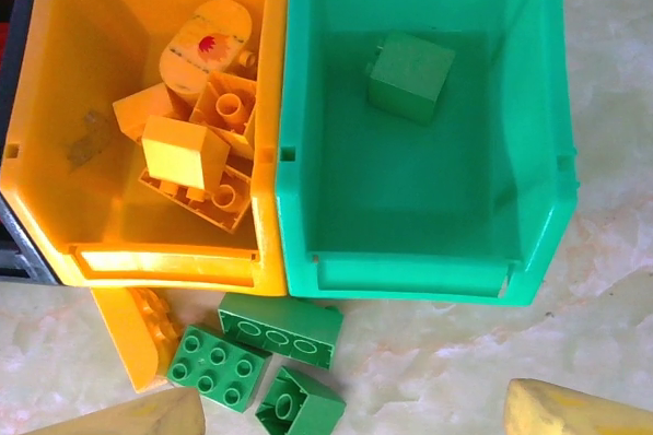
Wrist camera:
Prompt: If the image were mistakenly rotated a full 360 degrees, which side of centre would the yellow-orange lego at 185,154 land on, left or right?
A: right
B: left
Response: B

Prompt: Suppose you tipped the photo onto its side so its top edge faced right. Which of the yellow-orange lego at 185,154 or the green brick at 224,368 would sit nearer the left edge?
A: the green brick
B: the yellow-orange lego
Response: A

